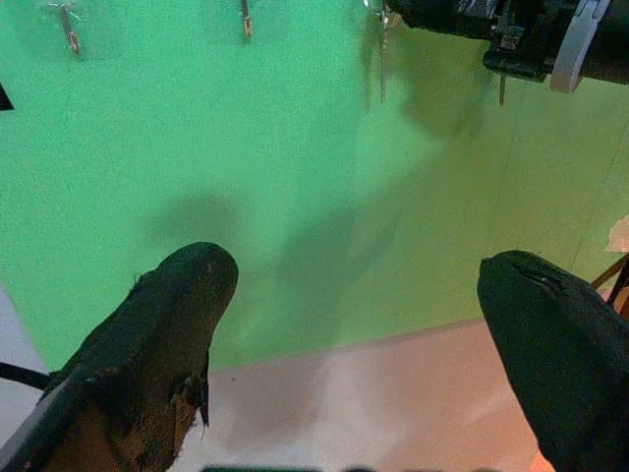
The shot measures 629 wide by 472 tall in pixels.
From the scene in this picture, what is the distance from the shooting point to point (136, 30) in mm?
225

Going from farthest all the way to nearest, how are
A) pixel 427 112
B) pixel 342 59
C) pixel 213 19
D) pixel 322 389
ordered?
pixel 322 389 > pixel 427 112 > pixel 342 59 > pixel 213 19

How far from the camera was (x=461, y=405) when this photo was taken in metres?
0.509

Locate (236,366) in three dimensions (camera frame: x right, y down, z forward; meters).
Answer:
(-0.076, 0.121, 0.371)

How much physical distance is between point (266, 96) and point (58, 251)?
0.177 m

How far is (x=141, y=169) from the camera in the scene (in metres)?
0.262

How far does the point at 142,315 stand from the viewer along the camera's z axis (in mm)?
68

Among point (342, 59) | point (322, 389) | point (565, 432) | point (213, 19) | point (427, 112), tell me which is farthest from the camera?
point (322, 389)

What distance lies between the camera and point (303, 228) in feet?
1.049

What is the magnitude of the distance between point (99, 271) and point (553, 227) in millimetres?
412

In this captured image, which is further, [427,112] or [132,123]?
[427,112]

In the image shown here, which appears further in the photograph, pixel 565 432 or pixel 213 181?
pixel 213 181

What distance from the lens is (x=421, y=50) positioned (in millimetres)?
277

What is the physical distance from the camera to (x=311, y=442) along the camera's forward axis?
0.461 metres

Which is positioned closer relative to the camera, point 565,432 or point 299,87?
point 565,432

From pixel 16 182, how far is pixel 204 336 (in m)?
0.234

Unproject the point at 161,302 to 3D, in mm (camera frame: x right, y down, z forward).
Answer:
(-28, 12, 71)

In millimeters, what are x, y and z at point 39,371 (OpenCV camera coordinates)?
(-220, 108, 315)

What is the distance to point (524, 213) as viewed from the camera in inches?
14.96

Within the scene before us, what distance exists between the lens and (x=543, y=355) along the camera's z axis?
74 mm

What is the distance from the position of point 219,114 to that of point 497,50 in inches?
6.59

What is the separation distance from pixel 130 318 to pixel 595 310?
0.080m

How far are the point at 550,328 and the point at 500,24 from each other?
0.184 metres
